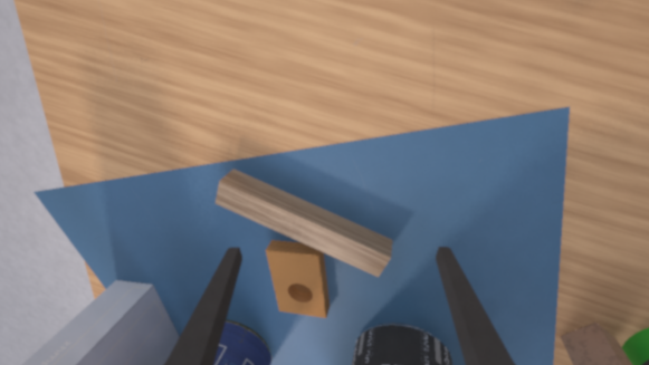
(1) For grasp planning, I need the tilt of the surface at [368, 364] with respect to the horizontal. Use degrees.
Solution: 90 deg
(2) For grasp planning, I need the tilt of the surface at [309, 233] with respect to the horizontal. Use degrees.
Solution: 0 deg
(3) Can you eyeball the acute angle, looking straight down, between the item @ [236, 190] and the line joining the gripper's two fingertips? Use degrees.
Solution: 21 deg
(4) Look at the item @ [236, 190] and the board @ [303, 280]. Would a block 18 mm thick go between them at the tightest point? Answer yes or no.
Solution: No
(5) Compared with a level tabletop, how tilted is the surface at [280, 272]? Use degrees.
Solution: 0 deg
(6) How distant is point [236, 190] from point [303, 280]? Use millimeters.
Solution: 81 mm
